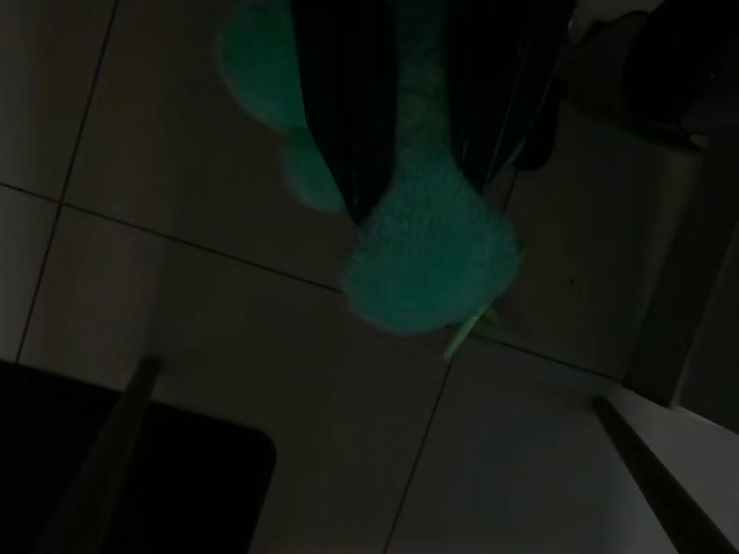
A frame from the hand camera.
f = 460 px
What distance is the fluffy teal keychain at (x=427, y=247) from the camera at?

Roughly 0.081 meters.

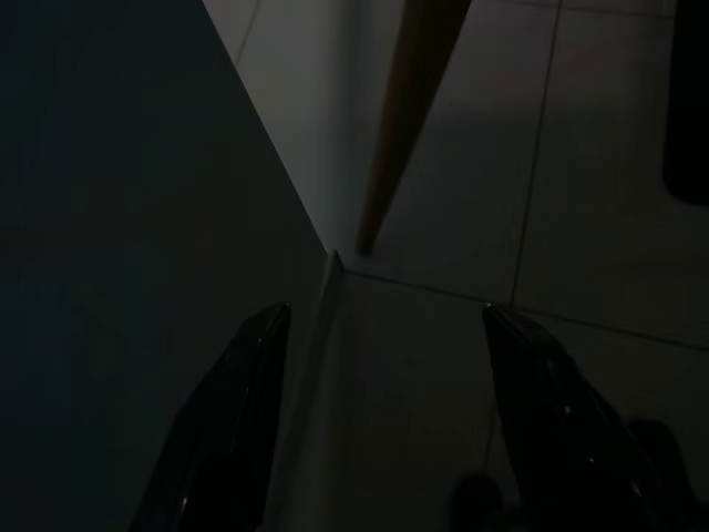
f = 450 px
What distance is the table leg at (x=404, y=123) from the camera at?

Roughly 0.448 meters.

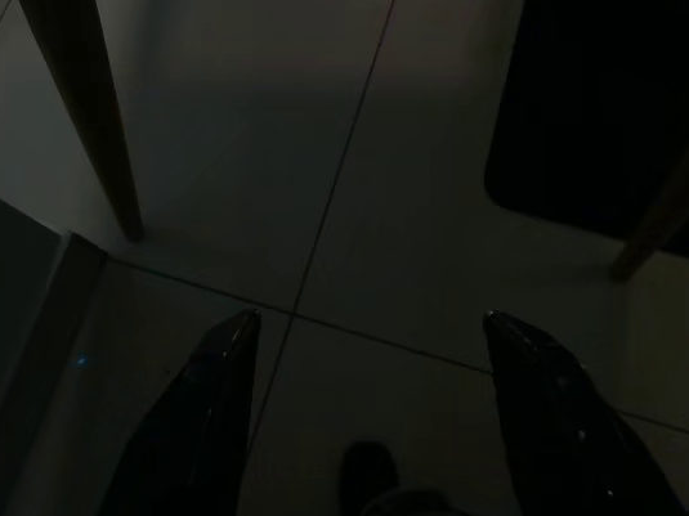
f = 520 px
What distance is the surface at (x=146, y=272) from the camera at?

Roughly 0.707 meters.

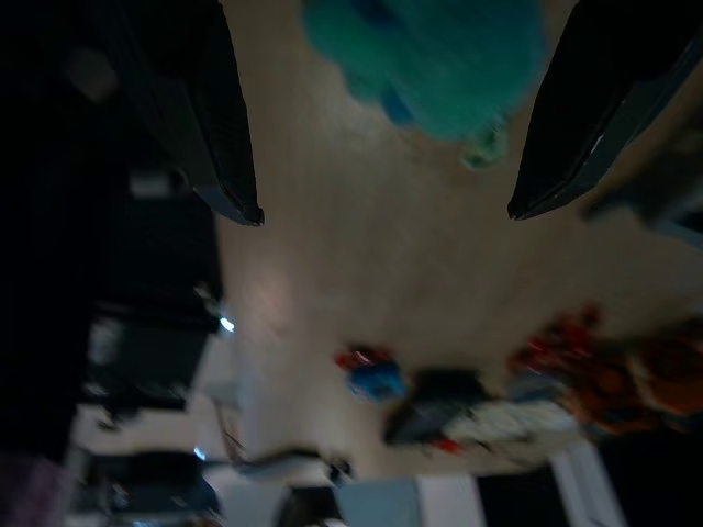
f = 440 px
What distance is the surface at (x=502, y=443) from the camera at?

Roughly 0.778 meters.

